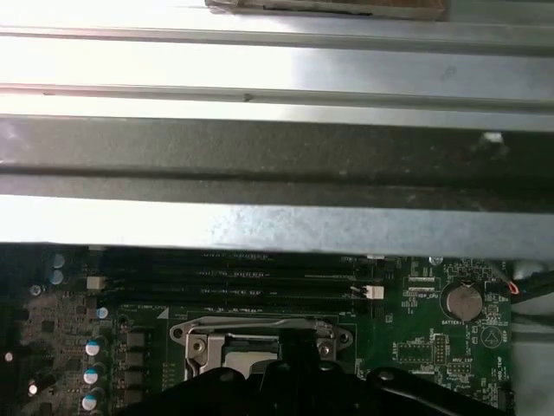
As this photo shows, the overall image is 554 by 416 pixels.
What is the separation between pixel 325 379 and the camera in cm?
10.4

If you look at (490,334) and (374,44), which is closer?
(490,334)

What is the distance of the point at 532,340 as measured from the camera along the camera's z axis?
20.9cm

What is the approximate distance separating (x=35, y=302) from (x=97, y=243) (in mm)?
189

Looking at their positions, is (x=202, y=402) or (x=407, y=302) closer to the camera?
(x=202, y=402)

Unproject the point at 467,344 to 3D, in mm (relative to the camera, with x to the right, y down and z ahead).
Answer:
(110, 76, 195)

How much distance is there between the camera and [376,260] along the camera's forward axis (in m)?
0.20

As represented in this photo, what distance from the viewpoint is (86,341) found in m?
0.19

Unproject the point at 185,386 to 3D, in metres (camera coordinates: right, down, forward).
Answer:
(-0.025, 0.049, 0.095)

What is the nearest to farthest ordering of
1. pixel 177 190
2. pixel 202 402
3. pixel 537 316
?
pixel 177 190
pixel 202 402
pixel 537 316

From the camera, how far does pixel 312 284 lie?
194 mm

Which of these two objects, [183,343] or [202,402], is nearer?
[202,402]

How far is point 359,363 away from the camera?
0.19 metres

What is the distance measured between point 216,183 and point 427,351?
192mm

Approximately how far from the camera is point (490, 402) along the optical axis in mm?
193

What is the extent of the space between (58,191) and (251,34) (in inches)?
8.38

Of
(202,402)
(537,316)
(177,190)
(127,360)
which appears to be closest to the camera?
(177,190)

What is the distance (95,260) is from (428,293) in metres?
0.18

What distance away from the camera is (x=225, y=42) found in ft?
0.74

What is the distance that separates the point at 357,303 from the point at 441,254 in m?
0.15

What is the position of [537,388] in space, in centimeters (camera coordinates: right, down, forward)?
(15.9, 10.7, 20.6)

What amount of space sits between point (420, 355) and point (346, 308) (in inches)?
1.98

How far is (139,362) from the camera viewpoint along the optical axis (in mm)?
186
